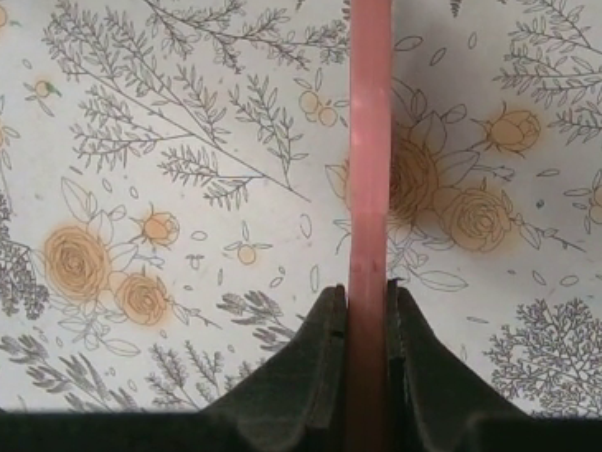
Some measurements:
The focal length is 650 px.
Distance of the spot at (589, 337) from the lens?
25.5 cm
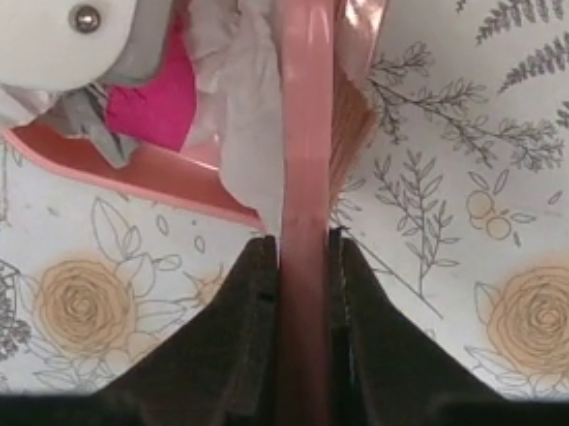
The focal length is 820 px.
Distance of the spot at (472, 218) from the lens?
28.0 cm
